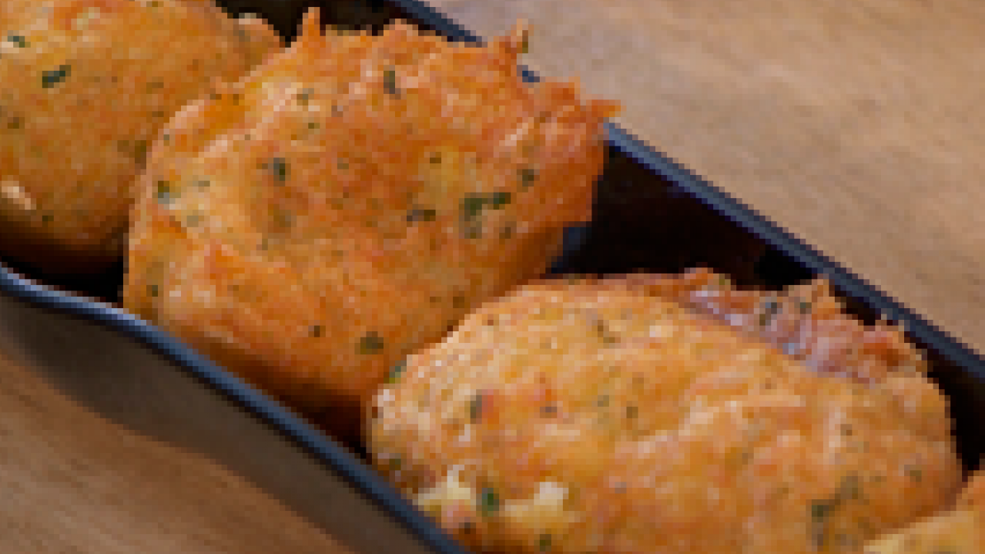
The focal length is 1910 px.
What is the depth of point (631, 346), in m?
0.189
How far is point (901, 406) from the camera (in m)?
0.186
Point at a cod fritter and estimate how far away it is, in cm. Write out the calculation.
Position in the image: (356, 208)
Edges: (128, 307), (611, 104)
Span in the image = √((611 - 128)² + (307 - 104)²) = 524 px
Actual span ≈ 5.5 cm
Depth = focal length · actual span / span in the image = 1910 · 5.5 / 524 = 20.0 cm
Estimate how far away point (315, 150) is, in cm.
20.0
